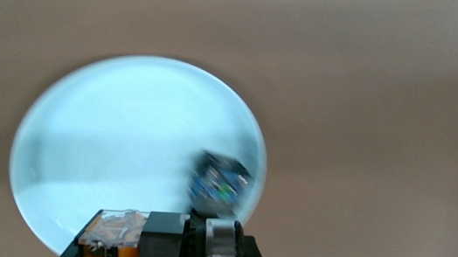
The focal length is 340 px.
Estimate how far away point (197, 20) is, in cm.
23.2
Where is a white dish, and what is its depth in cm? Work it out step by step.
Position in the image: (114, 136)
Edges: (10, 168), (257, 127)
Apparent span = √((257 − 10)² + (168 − 127)²) = 250 px
Actual span ≈ 17.6 cm
Depth = focal length × actual span / apparent span = 340 × 17.6 / 250 = 23.9 cm
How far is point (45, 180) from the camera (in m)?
0.252
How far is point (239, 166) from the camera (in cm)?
26.3
